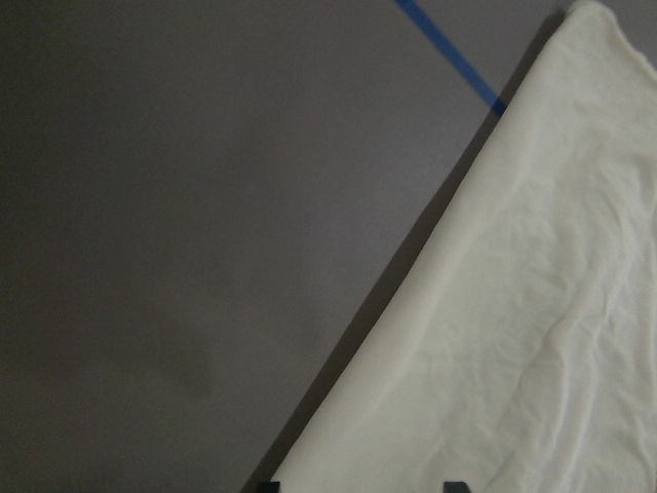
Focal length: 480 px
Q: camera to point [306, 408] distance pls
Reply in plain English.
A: Estimated at 196 millimeters.
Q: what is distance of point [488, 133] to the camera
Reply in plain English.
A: That's 240 millimeters.
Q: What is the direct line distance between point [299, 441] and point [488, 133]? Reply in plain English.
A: They're about 171 millimeters apart.
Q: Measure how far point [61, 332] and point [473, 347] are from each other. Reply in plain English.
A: 182 millimeters or so.
